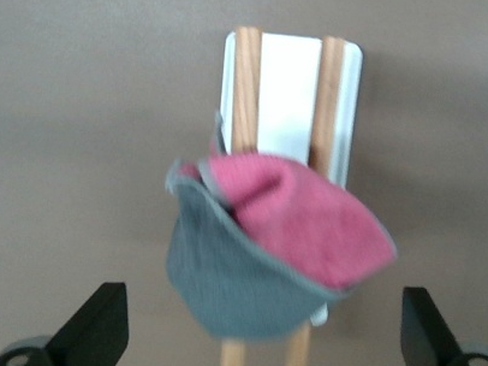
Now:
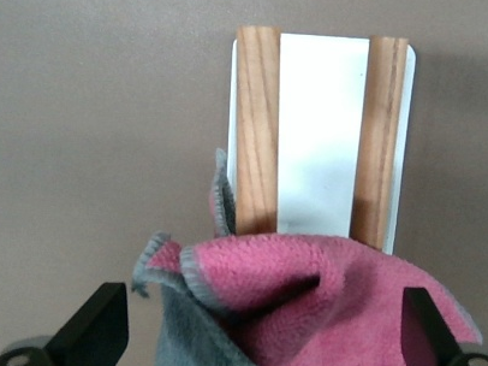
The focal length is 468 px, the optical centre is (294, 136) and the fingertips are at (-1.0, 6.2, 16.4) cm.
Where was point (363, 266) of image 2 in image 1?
[312, 182]
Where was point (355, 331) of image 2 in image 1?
[306, 228]
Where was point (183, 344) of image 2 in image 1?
[194, 228]
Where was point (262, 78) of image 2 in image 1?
[251, 60]
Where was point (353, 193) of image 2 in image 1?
[309, 141]
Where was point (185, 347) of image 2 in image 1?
[196, 229]
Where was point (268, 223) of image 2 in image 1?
[252, 150]
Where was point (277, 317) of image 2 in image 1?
[255, 205]
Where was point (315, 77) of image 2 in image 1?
[286, 66]
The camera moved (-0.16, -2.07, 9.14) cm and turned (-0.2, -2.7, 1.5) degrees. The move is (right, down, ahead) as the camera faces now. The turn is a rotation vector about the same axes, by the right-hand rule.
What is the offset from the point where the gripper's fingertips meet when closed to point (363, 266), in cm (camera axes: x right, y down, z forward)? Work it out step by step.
Match in image 1: (312, 182)
Lens distortion: small
Without the rotation = (312, 182) rotated by (0.2, 2.7, -1.5) degrees = (335, 180)
Disparity in y = 180 − 266 = -86 px
Pixels from centre = 180 − 136 = 44 px
Depth = (focal length × move down − pixels from centre × move ahead) / disparity = (468 × (-2.07) − 44 × 9.14) / (-86) = (-968.76 − 402.16) / (-86) = -1370.92 / (-86) = 15.9 cm
Right of the camera = (x − centre x) × depth / focal length = (363 − 294) × 15.9 / 468 = 2.3 cm
Down from the camera = (y − centre y) × depth / focal length = (266 − 136) × 15.9 / 468 = 4.4 cm
Offset = (right, down, depth) − fingertips = (2.3, 4.4, 15.9) − (-1.0, 6.2, 16.4) = (3.3, -1.8, -0.5) cm
Would the fingertips close on that exact spot? maybe
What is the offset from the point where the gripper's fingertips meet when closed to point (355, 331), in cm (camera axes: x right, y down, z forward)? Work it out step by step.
Match in image 1: (306, 228)
Lens distortion: small
Without the rotation = (306, 228) rotated by (0.2, 2.7, -1.5) degrees = (330, 226)
Disparity in y = 226 − 331 = -105 px
Pixels from centre = 226 − 136 = 90 px
Depth = (focal length × move down − pixels from centre × move ahead) / disparity = (468 × (-2.07) − 90 × 9.14) / (-105) = (-968.76 − 822.6) / (-105) = -1791.36 / (-105) = 17.1 cm
Right of the camera = (x − centre x) × depth / focal length = (355 − 294) × 17.1 / 468 = 2.2 cm
Down from the camera = (y − centre y) × depth / focal length = (331 − 136) × 17.1 / 468 = 7.1 cm
Offset = (right, down, depth) − fingertips = (2.2, 7.1, 17.1) − (-1.0, 6.2, 16.4) = (3.2, 0.9, 0.7) cm
Would the fingertips close on that exact spot? maybe
